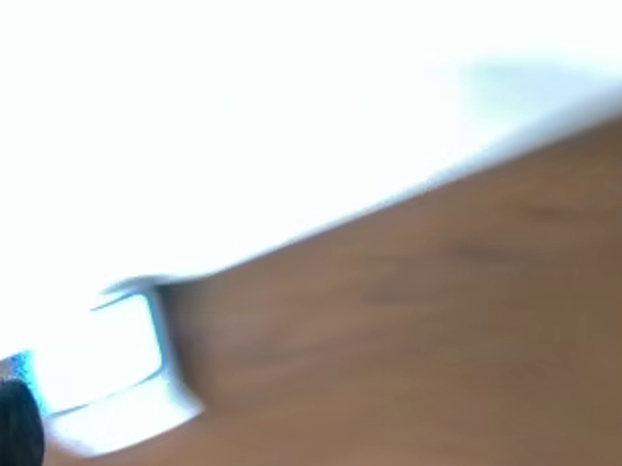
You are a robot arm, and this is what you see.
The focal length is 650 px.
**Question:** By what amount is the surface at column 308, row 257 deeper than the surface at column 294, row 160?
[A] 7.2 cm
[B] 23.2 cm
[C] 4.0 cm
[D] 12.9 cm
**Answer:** [D]

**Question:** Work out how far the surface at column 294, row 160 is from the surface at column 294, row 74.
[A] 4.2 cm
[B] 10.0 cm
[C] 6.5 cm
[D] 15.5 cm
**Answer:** [B]

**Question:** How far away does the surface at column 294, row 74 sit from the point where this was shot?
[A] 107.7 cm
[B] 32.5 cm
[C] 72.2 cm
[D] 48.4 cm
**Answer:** [D]

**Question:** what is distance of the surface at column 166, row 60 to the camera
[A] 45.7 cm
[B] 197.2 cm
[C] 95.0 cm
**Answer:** [A]

